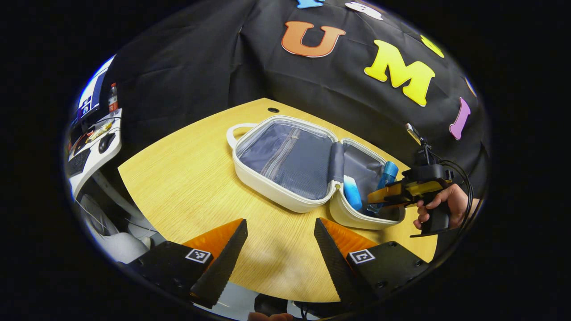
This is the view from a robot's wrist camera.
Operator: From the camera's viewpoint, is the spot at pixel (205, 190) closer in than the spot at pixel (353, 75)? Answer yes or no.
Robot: yes
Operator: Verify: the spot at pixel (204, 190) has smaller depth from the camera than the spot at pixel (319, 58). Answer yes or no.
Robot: yes
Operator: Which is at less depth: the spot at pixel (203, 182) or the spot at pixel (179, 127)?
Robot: Comparing the spot at pixel (203, 182) with the spot at pixel (179, 127), the nearer to the camera is the spot at pixel (203, 182).
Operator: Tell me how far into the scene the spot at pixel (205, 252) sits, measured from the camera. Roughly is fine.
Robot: The z-distance from the camera to the spot at pixel (205, 252) is 0.06 m.
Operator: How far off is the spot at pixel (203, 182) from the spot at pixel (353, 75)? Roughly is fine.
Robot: Straight-line distance, the spot at pixel (353, 75) to the spot at pixel (203, 182): 0.70 m.
